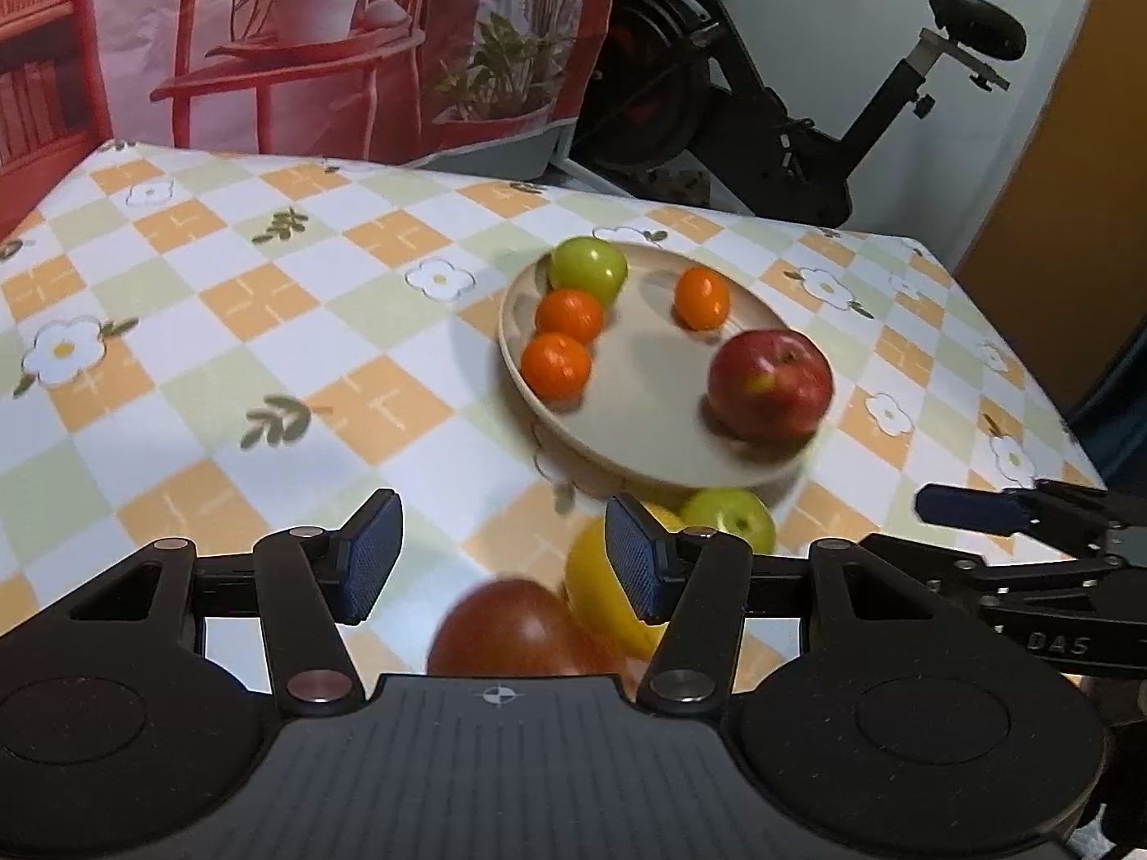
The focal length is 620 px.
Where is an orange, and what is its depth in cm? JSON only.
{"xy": [574, 313], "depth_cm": 33.3}
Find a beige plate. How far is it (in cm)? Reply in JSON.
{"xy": [643, 421], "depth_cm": 32.7}
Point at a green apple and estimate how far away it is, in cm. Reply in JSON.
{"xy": [739, 514], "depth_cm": 24.6}
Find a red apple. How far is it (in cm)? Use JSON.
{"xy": [770, 380], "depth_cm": 28.8}
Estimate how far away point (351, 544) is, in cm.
10.6
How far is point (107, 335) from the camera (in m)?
0.307
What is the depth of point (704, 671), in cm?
6.3
